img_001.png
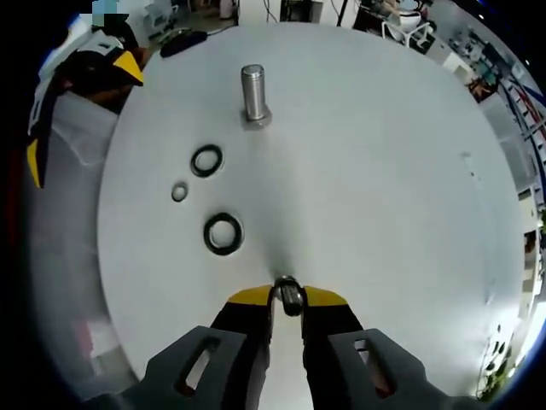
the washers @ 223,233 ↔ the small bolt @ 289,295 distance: 7.1 centimeters
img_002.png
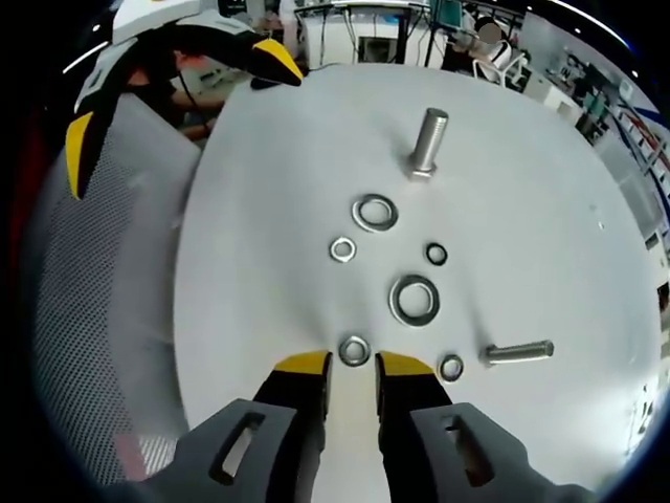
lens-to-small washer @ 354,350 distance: 12.4 centimeters
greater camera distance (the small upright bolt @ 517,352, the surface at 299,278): The surface at 299,278
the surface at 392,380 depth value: 7.7 centimeters
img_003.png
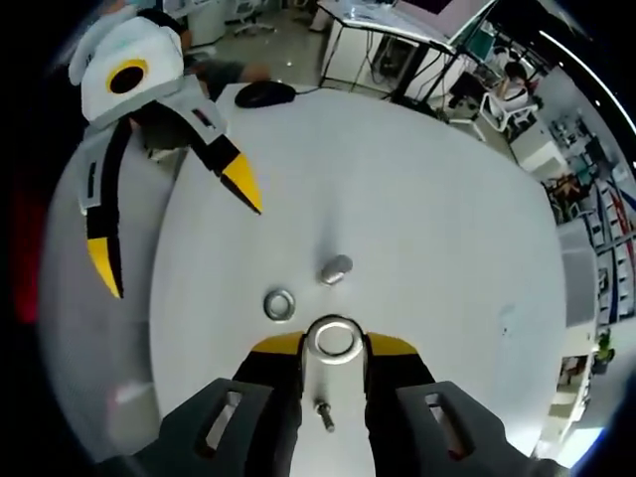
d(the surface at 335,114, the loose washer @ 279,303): 31.9 centimeters
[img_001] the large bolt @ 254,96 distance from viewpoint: 13.1 centimeters
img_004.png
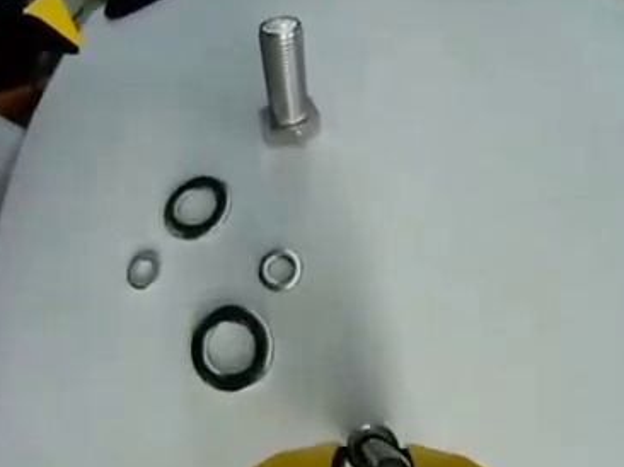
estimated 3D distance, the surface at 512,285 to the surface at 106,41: 40.6 centimeters
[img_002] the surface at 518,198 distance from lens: 17.7 centimeters
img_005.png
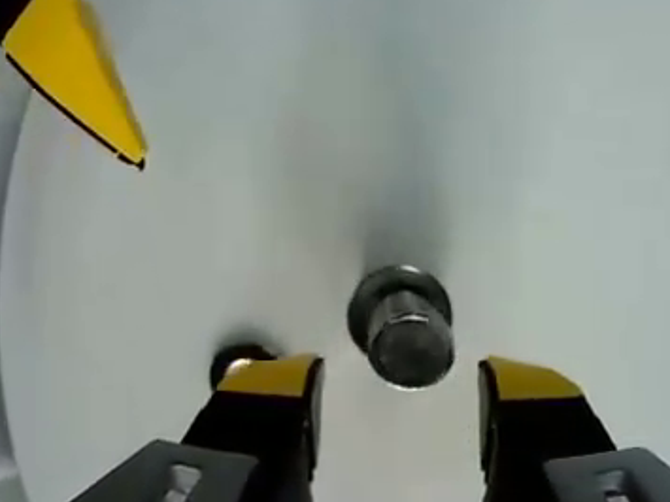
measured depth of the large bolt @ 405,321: 8.0 centimeters
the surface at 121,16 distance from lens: 16.7 centimeters
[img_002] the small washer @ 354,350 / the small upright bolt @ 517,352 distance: 9.8 centimeters
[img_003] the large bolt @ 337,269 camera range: 18.1 centimeters
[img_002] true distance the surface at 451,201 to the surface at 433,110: 7.8 centimeters
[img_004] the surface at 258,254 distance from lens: 15.8 centimeters
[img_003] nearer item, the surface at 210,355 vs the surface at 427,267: The surface at 210,355
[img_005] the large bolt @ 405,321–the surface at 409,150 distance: 8.4 centimeters
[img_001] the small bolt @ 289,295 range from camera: 11.8 centimeters
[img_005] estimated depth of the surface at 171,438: 15.5 centimeters
